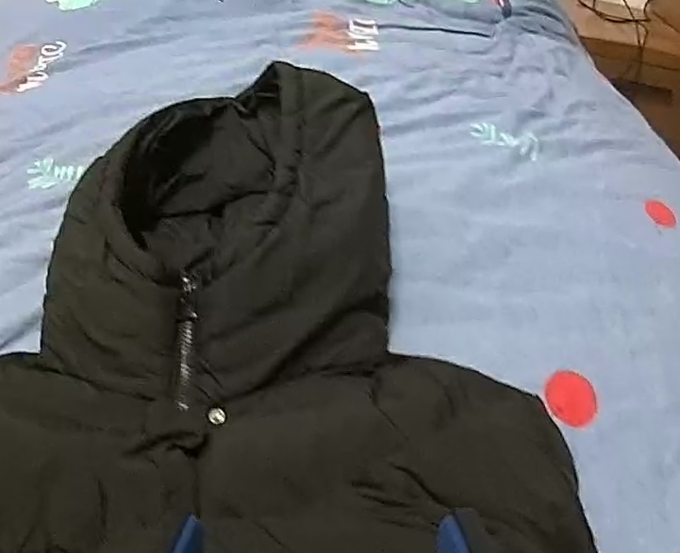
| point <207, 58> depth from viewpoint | 854 mm. |
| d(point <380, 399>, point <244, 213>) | 243 mm. |
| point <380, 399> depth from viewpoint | 359 mm. |
